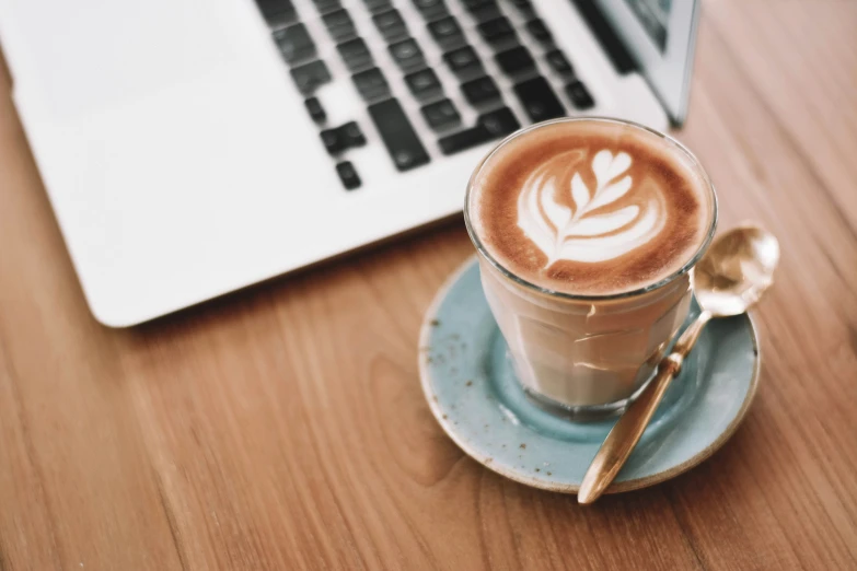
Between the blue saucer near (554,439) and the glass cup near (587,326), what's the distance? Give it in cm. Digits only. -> 4.8
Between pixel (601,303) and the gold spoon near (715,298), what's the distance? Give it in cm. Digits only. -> 8.6
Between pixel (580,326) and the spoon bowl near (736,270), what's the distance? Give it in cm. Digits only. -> 8.8
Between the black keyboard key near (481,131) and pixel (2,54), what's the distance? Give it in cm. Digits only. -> 25.1
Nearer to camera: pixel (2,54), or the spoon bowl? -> spoon bowl
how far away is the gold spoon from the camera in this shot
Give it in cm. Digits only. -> 45.9
